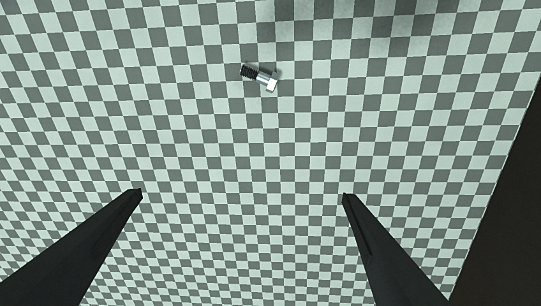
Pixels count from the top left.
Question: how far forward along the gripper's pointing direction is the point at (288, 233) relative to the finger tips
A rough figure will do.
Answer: 0.19 m.

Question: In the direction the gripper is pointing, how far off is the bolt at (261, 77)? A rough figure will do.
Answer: 0.18 m.

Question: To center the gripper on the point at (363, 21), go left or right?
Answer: Right.

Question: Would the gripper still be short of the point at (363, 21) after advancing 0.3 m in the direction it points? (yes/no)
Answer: No.

